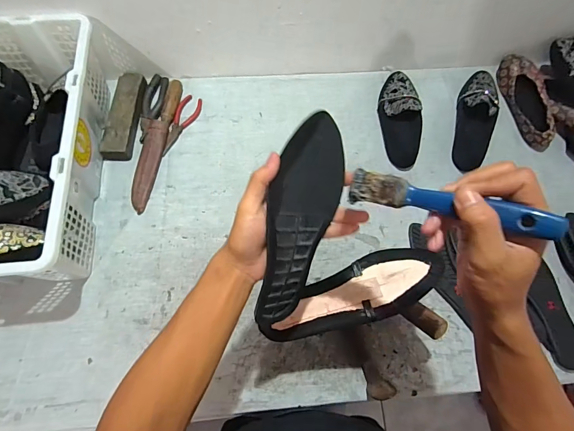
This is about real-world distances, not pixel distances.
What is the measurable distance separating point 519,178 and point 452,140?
0.561 meters

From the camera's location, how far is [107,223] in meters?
0.684

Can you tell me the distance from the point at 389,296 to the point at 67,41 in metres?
0.742

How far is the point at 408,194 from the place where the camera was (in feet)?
0.955

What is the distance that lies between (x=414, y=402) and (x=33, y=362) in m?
1.133

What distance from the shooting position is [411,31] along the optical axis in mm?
734

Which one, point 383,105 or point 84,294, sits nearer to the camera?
point 84,294

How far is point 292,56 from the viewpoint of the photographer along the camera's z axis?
77.1cm

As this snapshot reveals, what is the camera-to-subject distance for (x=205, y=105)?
2.586ft

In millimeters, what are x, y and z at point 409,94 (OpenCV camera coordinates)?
(267, -262, 762)

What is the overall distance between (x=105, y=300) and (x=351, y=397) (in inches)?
17.38

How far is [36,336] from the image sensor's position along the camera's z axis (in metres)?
0.602

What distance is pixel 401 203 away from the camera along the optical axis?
0.297m

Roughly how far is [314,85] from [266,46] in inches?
5.25

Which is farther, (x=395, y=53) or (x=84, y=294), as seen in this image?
(x=395, y=53)

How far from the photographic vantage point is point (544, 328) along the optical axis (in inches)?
23.43

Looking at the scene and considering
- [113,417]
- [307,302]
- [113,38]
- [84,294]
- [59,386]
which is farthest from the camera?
[113,38]

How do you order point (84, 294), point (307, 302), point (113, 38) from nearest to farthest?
1. point (307, 302)
2. point (84, 294)
3. point (113, 38)

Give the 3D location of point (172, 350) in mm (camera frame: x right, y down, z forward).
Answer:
(-106, 126, 337)

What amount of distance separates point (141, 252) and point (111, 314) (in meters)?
0.114

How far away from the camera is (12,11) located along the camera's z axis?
2.080 ft

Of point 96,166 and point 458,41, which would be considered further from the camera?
point 458,41

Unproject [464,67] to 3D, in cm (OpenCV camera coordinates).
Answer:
(41.4, -34.3, 81.4)
